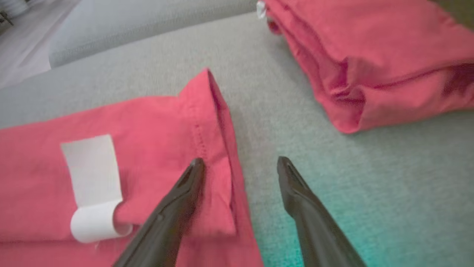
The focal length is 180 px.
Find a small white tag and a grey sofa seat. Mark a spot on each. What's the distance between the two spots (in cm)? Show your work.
Small white tag: pixel (89, 153), depth ≈ 9.0 cm
Grey sofa seat: pixel (387, 174), depth ≈ 10.1 cm
Gap in the image plane ≈ 16.0 cm
Depth gap = 10.1 - 9.0 = 1.1 cm
Total distance = √(gap in the image plane² + depth gap²) = √(16.0² + 1.1²) = 16.0 cm
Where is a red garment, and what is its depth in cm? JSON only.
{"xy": [168, 130], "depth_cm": 11.8}
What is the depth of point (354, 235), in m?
0.09
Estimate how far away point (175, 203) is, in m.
0.08
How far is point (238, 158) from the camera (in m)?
0.11
